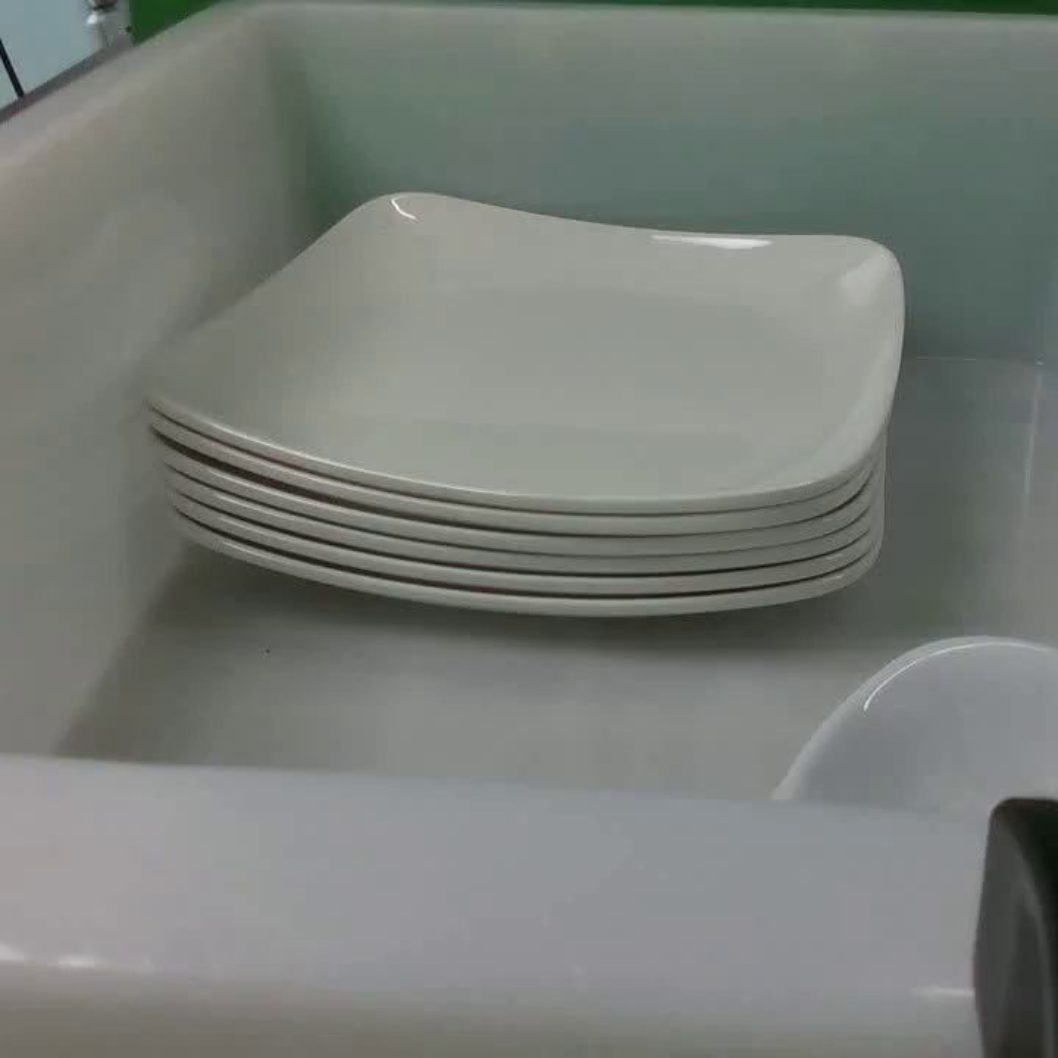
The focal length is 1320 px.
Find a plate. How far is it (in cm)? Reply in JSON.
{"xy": [500, 357], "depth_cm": 52.1}
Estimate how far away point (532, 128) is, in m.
0.595
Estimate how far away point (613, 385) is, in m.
0.504
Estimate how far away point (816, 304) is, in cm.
52.9
